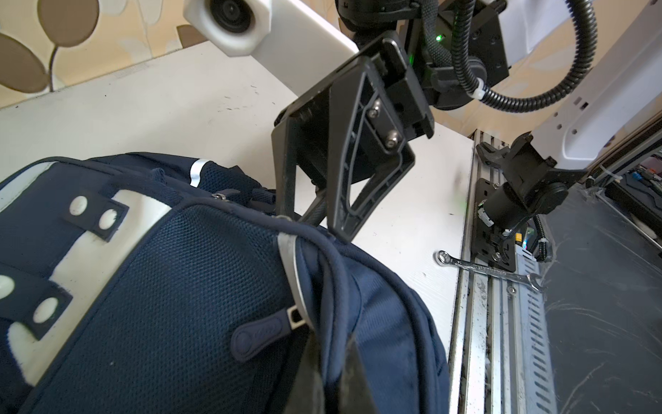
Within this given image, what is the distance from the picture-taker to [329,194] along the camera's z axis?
4.72 inches

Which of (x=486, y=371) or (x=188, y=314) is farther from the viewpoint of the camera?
(x=486, y=371)

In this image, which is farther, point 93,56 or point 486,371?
point 93,56

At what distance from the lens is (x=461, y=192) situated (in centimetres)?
47.7

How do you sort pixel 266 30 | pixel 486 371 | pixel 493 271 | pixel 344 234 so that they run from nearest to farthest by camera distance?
pixel 344 234 < pixel 266 30 < pixel 486 371 < pixel 493 271

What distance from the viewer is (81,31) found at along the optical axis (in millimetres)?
424

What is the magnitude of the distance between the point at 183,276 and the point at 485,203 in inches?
18.50

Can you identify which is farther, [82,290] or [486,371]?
[486,371]

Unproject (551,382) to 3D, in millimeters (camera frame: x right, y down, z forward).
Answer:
(273, 204, 295)

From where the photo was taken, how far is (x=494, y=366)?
29.4 cm

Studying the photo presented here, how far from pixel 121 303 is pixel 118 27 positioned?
0.589m

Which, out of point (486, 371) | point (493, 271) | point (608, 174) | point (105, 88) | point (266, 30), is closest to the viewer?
point (266, 30)

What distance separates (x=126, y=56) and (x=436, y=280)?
0.709 metres

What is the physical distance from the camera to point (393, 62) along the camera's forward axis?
143 millimetres

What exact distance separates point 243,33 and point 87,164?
0.143 m

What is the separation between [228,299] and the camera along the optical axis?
4.65 inches

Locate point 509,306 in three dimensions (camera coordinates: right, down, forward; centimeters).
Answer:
(25.8, 13.5, 34.7)

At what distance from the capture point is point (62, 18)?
39.8cm

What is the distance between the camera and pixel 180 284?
123 millimetres

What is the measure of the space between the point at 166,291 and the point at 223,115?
409 mm

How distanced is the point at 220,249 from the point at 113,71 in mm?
587

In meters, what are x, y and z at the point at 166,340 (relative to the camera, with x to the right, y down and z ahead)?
(-0.076, 0.058, 0.111)

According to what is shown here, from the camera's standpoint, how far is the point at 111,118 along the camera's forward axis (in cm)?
39.5
